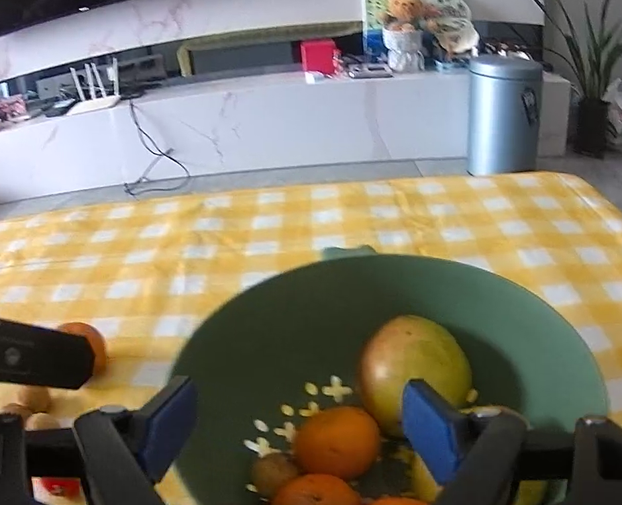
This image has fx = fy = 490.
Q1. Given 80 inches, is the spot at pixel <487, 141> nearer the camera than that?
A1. Yes

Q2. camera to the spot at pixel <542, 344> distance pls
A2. About 23.8 centimetres

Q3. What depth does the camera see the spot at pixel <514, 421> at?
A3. About 9.1 centimetres

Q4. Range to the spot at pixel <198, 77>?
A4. About 188.3 centimetres

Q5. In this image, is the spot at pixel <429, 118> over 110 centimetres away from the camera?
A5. Yes

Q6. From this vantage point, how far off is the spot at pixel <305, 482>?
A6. About 21.3 centimetres

